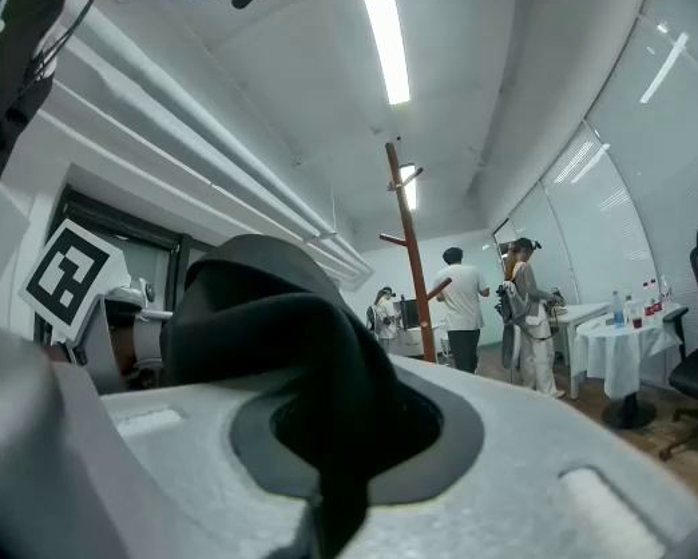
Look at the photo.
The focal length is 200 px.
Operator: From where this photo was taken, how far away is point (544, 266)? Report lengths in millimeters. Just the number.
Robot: 2247
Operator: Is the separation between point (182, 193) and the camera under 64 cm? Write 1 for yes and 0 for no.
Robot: 0
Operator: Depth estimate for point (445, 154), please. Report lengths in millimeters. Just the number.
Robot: 2878
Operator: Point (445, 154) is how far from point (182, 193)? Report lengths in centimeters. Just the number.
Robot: 371.7
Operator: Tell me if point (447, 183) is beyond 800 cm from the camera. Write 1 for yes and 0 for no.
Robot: 0
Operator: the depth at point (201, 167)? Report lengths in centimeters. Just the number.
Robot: 100.7
